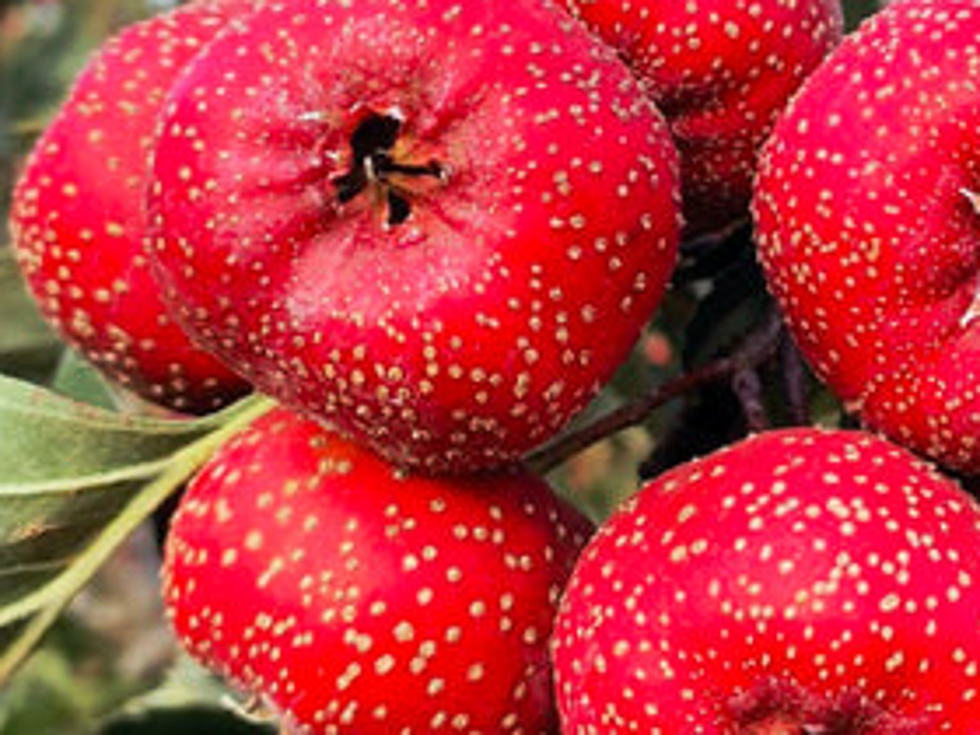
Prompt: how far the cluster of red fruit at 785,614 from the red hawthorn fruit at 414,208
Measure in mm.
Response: 25 mm

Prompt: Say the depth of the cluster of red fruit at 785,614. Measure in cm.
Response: 12.6 cm

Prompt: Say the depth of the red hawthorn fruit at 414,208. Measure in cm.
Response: 12.7 cm

